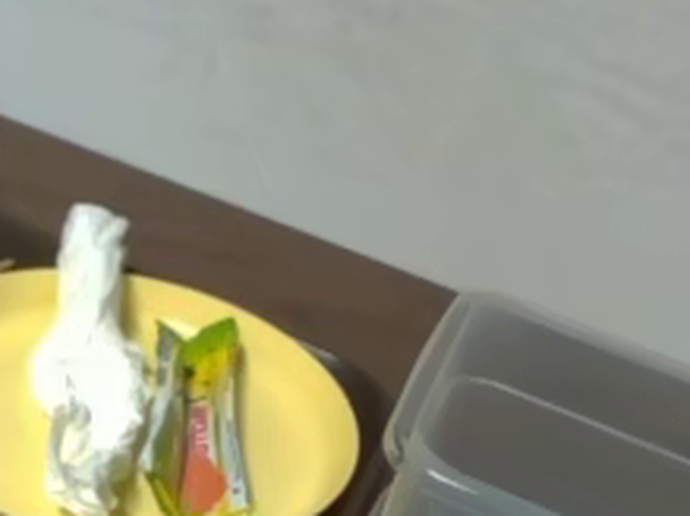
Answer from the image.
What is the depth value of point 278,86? approximately 62.0 cm
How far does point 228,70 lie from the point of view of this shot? approximately 62.6 cm
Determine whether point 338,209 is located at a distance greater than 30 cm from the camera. yes
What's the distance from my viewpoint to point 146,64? approximately 63.8 cm
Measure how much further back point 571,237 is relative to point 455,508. approximately 26.1 cm
